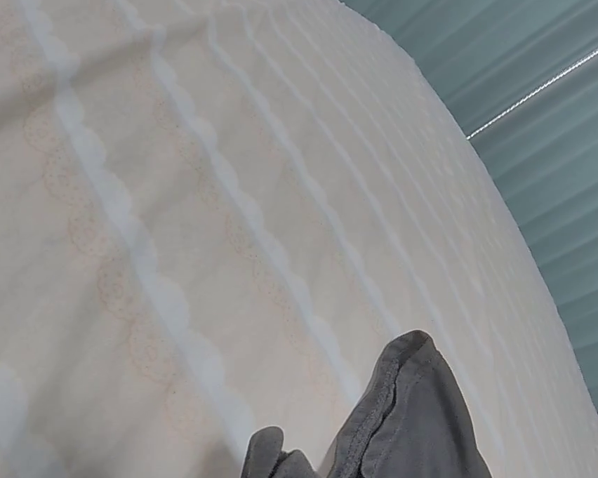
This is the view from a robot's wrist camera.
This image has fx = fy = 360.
Measured from the camera, the spot at pixel (158, 361) is 12.9 cm away.
The range from the camera to the spot at pixel (31, 244) is 11.7 cm.
The 3D distance between the spot at pixel (448, 129) and the spot at pixel (194, 431) comes to 97.8 cm.
